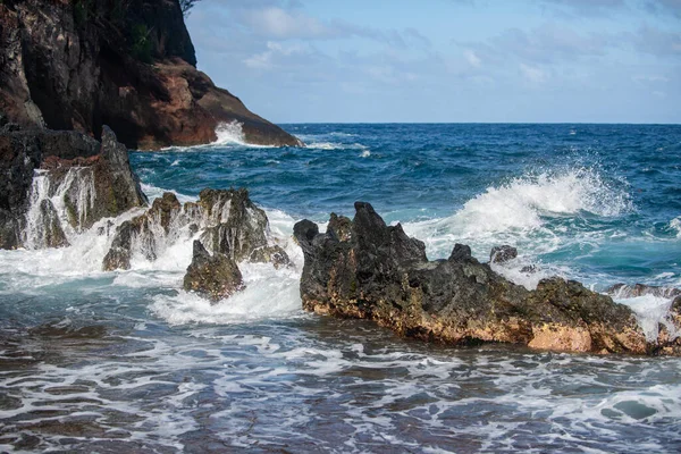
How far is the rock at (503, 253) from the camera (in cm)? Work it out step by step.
Edge pixels: (489, 254), (517, 253)
True size: about 35.1 cm
Size in the image = sqrt((517 - 489)^2 + (254 - 253)^2) = 28 px
Focal length: about 820 px
Distance from the camera = focal length * true size / size in the image = 820 * 35.1 / 28 = 1027.9 cm
